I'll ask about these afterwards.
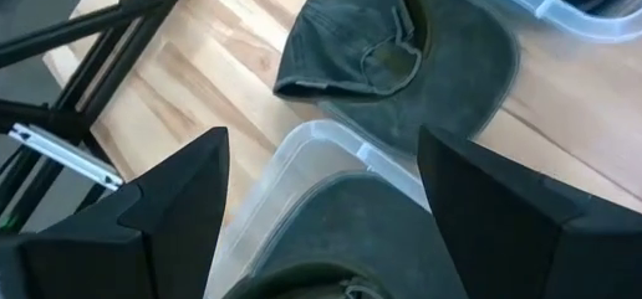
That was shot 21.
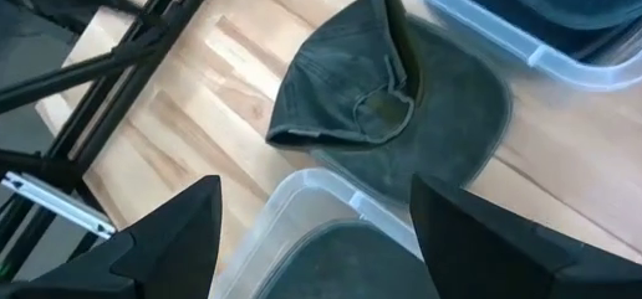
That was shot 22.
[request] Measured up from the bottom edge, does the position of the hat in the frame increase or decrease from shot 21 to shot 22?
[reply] decrease
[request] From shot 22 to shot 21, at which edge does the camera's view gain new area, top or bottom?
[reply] bottom
